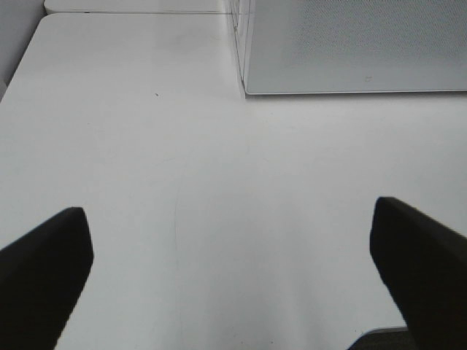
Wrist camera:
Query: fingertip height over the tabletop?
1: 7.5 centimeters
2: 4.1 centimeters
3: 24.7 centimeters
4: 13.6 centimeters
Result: 3
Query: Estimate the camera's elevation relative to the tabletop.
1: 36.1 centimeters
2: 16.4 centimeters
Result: 1
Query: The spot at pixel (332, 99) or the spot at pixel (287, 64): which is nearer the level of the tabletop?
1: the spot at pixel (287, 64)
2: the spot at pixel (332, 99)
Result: 2
